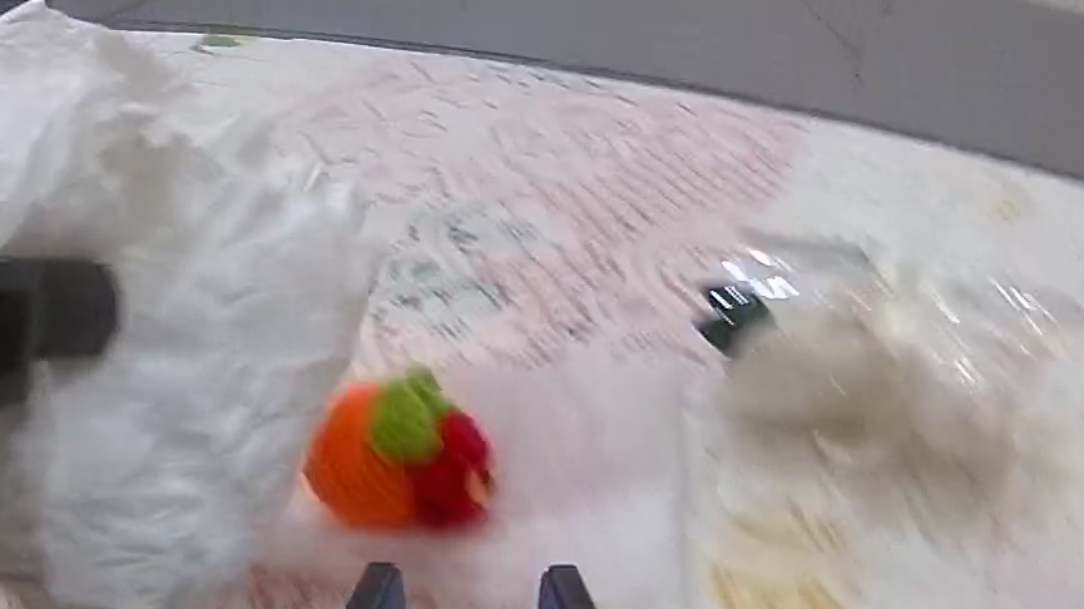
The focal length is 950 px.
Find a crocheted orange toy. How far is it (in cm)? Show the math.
Pixel: (395, 455)
Opposite edges: (398, 379), (398, 528)
Size in the image = 528 - 379 = 149 px
True size ≈ 4.1 cm
Depth = focal length * true size / size in the image = 950 * 4.1 / 149 = 26.1 cm
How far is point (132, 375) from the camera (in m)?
0.184
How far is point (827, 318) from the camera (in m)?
0.265
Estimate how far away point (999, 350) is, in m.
0.246
